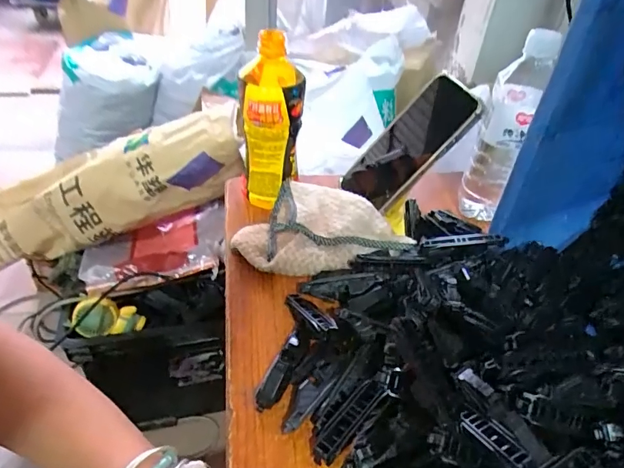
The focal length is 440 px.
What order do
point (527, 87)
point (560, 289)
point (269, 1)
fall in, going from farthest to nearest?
point (269, 1), point (527, 87), point (560, 289)

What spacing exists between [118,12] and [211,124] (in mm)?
902

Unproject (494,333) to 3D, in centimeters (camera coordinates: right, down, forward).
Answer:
(13.9, 7.6, 33.7)

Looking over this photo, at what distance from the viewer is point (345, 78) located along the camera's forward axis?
1039mm

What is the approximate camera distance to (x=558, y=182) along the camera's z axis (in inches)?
17.91

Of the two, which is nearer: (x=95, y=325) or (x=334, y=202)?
(x=334, y=202)

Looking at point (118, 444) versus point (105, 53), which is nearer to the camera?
point (118, 444)

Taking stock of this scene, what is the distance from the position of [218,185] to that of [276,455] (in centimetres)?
55.2

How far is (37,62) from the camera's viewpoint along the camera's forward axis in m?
2.378

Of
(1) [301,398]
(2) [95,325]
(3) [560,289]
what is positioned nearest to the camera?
(1) [301,398]

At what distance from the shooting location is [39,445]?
0.286m

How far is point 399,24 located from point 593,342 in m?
1.202

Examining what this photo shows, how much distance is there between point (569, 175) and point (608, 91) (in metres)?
0.088

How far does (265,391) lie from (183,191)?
1.704ft

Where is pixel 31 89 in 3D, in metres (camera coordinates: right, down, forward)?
(-1.386, -0.714, 2.226)

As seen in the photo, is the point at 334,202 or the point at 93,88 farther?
the point at 93,88

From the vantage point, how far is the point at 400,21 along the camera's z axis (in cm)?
131.0

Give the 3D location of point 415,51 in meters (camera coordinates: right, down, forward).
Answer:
(0.306, -0.538, 1.302)

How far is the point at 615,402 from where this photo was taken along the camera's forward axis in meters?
0.300

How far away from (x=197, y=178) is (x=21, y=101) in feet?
6.159

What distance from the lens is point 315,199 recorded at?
0.484 m

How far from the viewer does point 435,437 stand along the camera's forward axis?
280 millimetres

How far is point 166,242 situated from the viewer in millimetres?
950
